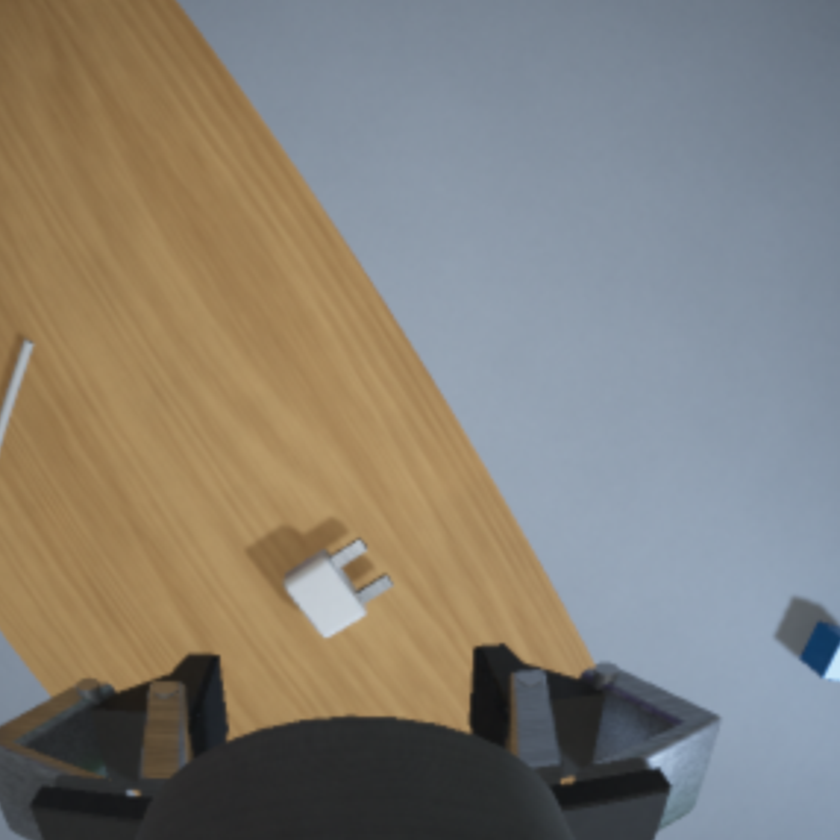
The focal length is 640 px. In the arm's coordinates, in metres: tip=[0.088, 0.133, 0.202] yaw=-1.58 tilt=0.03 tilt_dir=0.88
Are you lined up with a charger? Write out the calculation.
Charger: at (333, 588)
Going straight down, the gripper lands at: (350, 487)
Gap right in the image ≈ -0.009 m
Gap up in the image ≈ -0.044 m
Image right, in the arm's axes = (cos(yaw), sin(yaw)) = (cos(-1.58), sin(-1.58)) = (-0.009, -1.000)
Image up, in the arm's axes = (-sin(yaw), cos(yaw)) = (1.000, -0.009)
Move = gap right · image right + gap up · image up = -0.009 · (-0.009, -1.000) + (-0.044) · (1.000, -0.009) = (-0.044, 0.009) m
Goal = tip + move = (0.088, 0.133) + (-0.044, 0.009) = (0.044, 0.142) m
Distance to move = √((-0.044)² + 0.009²) = 0.045 m
Lined up (within 0.02 m)? 0.045 ≥ 0.02, so no
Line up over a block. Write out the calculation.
Block: at (832, 653)
Going straight down, the gripper lands at: (350, 487)
Gap right in the image ≈ 0.286 m
Gap up in the image ≈ -0.106 m
Image right, in the arm's axes = (cos(yaw), sin(yaw)) = (cos(-1.58), sin(-1.58)) = (-0.009, -1.000)
Image up, in the arm's axes = (-sin(yaw), cos(yaw)) = (1.000, -0.009)
Move = gap right · image right + gap up · image up = 0.286 · (-0.009, -1.000) + (-0.106) · (1.000, -0.009) = (-0.109, -0.285) m
Goal = tip + move = (0.088, 0.133) + (-0.109, -0.285) = (-0.021, -0.152) m
Distance to move = √((-0.109)² + (-0.285)²) = 0.305 m
Lined up to begin with (within 0.02 m)? 0.305 ≥ 0.02, so no
